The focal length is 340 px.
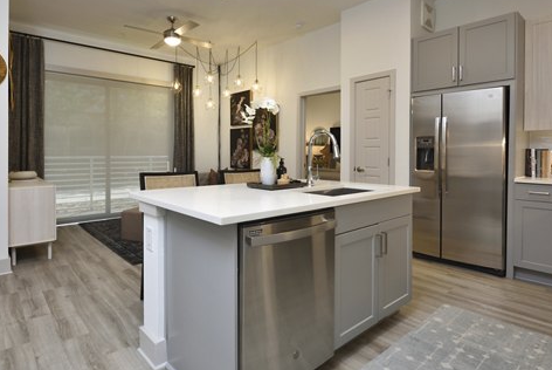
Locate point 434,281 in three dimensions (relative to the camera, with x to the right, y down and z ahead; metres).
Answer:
(1.45, 0.88, 3.28)

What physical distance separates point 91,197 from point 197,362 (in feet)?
15.9

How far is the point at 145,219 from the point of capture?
75.3 inches

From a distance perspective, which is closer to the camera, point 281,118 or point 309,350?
point 309,350

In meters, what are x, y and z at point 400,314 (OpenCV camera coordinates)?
(0.90, 0.93, 2.58)

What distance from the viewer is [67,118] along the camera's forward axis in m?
5.16

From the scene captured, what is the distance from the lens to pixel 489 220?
3.47 metres

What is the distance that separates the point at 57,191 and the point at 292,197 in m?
4.76

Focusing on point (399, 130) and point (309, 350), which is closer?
point (309, 350)

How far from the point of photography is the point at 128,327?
7.42ft

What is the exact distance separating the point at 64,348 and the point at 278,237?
156cm

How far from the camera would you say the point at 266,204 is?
5.33 feet

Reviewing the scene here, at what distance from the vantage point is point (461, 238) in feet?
11.9

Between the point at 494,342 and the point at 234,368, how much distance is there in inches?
68.1

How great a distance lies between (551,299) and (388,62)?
2751mm

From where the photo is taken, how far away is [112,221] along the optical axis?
548 cm

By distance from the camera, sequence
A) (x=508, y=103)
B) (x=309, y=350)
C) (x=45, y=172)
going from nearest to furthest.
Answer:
(x=309, y=350) → (x=508, y=103) → (x=45, y=172)

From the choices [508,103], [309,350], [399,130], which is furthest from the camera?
[399,130]

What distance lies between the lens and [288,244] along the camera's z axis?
157 cm

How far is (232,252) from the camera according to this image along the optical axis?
140 centimetres

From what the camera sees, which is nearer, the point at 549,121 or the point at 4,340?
the point at 4,340

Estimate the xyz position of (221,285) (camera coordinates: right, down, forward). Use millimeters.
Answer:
(-236, 423, 1453)

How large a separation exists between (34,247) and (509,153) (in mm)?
5293
